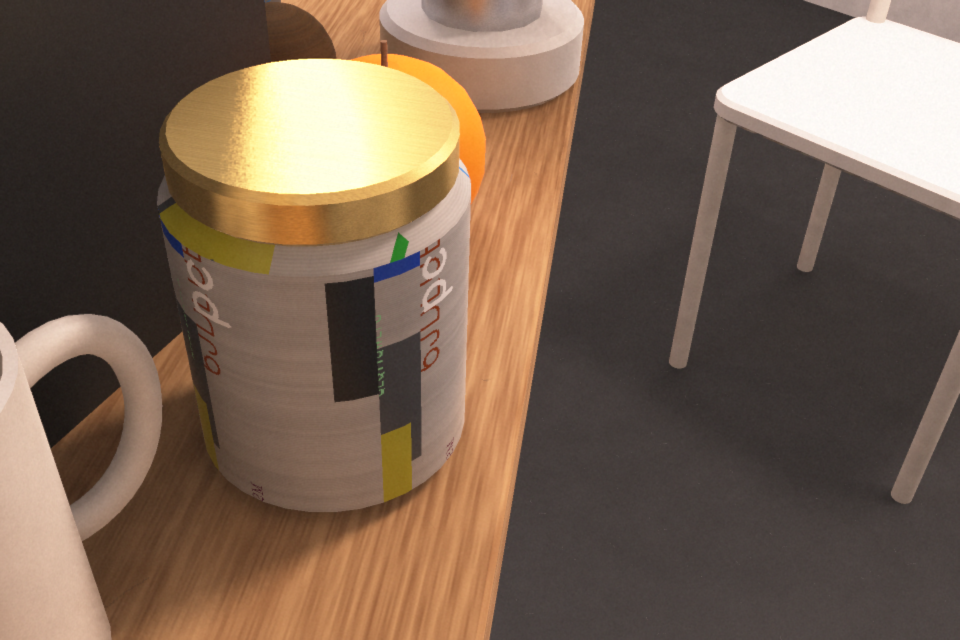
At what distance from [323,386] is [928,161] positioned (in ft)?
3.615

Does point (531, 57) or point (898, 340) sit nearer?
point (531, 57)

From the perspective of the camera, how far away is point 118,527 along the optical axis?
0.981ft

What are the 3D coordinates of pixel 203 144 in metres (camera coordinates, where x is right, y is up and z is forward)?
(-0.069, 0.044, 0.252)

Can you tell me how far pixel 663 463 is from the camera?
4.677 feet

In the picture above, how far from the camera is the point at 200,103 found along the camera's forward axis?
0.269 m

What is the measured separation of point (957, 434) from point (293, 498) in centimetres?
141.9

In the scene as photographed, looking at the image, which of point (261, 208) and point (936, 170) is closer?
point (261, 208)

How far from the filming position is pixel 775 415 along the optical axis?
150.9 cm

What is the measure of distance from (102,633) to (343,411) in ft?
0.273

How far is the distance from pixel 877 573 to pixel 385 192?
4.020 ft

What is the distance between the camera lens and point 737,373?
1.580 metres

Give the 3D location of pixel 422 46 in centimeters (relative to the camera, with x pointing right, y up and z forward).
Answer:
(-2.8, 13.4, 49.4)

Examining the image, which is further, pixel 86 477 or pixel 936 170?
pixel 936 170

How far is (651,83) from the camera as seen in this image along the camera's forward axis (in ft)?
7.793

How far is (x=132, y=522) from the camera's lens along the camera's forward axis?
301 mm

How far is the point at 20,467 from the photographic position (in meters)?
0.208

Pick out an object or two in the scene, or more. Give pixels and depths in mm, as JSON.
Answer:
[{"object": "jar", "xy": [320, 277], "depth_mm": 245}]
